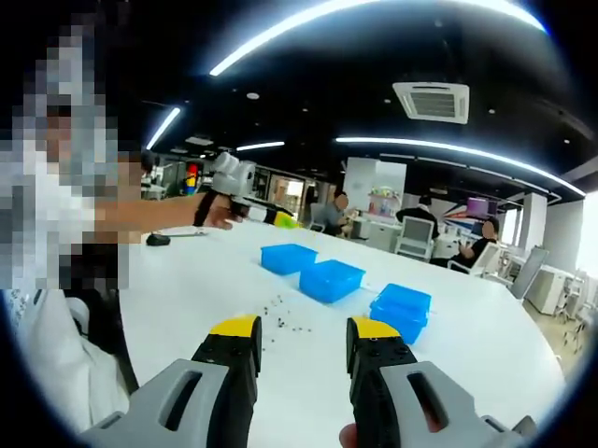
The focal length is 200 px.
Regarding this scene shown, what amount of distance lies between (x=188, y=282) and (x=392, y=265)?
2.400ft

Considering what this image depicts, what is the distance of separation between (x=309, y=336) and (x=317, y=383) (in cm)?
10.0

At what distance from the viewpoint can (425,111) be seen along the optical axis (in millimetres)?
1771

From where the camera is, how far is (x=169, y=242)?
57.2 centimetres

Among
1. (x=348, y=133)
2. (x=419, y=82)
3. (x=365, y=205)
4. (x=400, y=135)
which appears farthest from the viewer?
(x=365, y=205)

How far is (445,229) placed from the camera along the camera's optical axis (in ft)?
12.319

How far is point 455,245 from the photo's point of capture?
205.2cm

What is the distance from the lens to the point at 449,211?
3.755m

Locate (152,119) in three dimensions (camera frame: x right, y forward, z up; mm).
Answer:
(-3374, 3040, 2476)

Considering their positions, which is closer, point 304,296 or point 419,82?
point 304,296

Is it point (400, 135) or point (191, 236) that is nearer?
point (191, 236)

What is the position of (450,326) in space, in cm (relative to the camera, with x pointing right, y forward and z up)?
(33.8, 31.2, -22.1)

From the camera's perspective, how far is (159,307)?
10.40 inches

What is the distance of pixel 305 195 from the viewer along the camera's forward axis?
442.7 cm

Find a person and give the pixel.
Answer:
[56,215]

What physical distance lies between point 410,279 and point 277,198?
161.34 inches

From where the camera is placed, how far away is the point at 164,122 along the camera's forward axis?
3209 mm

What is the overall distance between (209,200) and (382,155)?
4.532 meters
